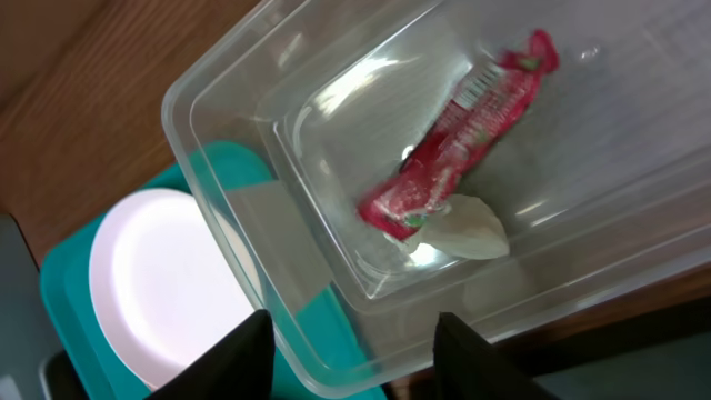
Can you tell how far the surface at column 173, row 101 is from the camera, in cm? 18.9 centimetres
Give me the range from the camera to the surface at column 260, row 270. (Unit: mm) 198 millimetres
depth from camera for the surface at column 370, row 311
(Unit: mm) 281 millimetres
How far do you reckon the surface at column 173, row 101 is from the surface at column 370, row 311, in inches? 7.8 inches
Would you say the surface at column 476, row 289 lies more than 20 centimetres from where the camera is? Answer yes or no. yes
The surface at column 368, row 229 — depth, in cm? 27.0 centimetres
